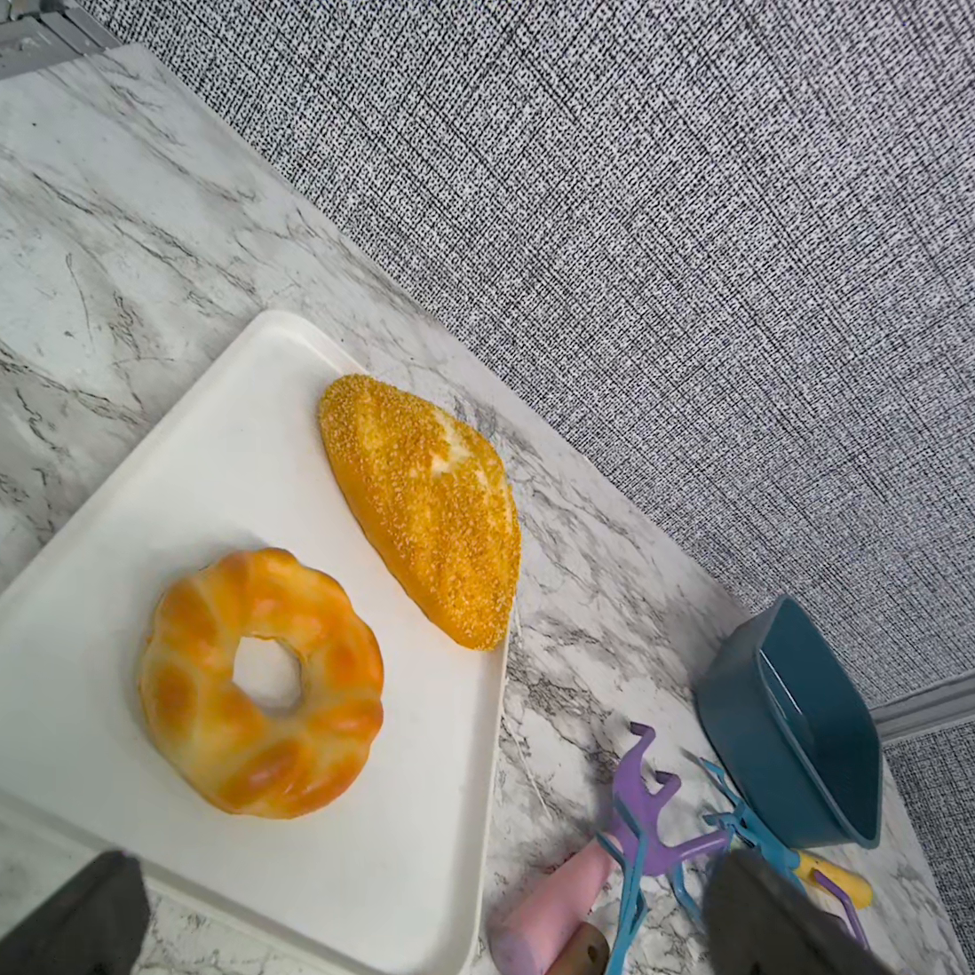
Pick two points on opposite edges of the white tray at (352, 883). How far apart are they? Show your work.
True size ~ 22.4 cm
Edge pixels: (82, 508), (482, 870)
Size in the image = sqrt((482 - 82)**2 + (870 - 508)**2) = 539 px
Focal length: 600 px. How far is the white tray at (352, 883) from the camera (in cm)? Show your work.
Depth = focal length * true size / size in the image = 600 * 22.4 / 539 = 24.9 cm
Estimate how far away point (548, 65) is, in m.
0.44
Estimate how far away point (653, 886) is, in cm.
35.8
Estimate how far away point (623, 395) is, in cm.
59.1
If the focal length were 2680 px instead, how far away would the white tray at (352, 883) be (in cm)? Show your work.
Depth = focal length * true size / size in the image = 2680 * 22.4 / 539 = 111.4 cm
